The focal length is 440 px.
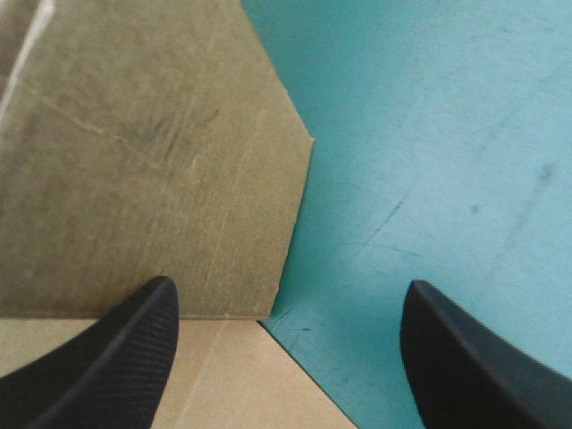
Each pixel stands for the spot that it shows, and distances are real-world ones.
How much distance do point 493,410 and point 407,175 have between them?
0.172m

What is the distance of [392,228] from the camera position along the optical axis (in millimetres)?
233

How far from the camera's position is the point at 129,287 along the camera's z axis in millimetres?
115

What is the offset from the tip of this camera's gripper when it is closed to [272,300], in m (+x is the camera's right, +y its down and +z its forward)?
(-0.008, 0.025, 0.115)

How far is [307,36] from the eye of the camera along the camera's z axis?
10.52 inches

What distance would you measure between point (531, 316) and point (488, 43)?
142 millimetres

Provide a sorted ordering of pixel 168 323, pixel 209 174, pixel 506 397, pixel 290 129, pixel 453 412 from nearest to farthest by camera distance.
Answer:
pixel 506 397
pixel 453 412
pixel 168 323
pixel 209 174
pixel 290 129

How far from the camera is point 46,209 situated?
0.283 ft

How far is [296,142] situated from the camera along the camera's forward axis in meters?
0.219

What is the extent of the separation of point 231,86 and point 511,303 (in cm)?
16.8

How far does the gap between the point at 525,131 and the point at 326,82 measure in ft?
0.354

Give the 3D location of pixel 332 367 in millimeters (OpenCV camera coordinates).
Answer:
(25, 89, 227)

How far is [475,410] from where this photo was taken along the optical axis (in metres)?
0.080

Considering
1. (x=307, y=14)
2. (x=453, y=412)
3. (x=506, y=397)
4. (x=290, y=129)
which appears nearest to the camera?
(x=506, y=397)

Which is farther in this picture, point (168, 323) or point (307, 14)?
point (307, 14)

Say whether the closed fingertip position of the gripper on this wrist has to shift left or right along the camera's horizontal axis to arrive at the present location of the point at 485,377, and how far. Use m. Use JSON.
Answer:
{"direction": "right", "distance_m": 0.033}

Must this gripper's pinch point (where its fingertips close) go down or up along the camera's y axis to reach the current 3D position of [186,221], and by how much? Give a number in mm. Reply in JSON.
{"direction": "up", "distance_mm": 24}

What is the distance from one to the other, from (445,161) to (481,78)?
49 mm

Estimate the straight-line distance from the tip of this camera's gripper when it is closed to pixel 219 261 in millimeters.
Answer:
48

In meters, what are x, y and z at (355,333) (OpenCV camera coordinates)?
(0.036, 0.072, 0.228)

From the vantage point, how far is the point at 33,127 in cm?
8.0

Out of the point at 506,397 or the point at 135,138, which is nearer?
the point at 506,397

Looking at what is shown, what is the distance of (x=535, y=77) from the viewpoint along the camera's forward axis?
0.229m

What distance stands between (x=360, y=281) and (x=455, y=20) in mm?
152

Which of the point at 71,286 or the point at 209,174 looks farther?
the point at 209,174

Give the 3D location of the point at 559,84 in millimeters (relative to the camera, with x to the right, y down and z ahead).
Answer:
(139, -55, 226)

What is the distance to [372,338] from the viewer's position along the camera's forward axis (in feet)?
0.738
